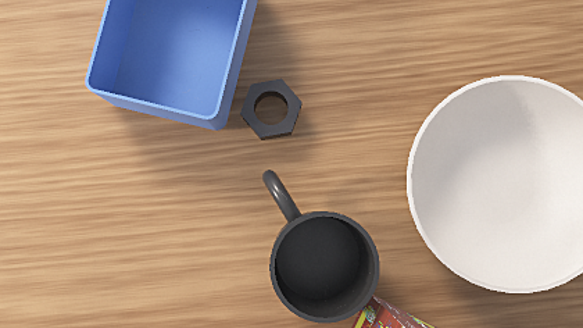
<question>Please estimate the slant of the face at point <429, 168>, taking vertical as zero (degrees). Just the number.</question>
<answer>51</answer>
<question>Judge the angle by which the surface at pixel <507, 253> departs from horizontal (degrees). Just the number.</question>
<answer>37</answer>
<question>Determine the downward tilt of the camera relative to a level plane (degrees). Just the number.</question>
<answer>86</answer>
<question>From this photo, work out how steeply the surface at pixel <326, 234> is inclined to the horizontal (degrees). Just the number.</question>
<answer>0</answer>
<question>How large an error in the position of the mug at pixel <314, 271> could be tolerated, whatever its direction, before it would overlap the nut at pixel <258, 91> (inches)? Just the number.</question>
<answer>1.2</answer>
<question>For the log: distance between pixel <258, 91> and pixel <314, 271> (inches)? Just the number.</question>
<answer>5.3</answer>
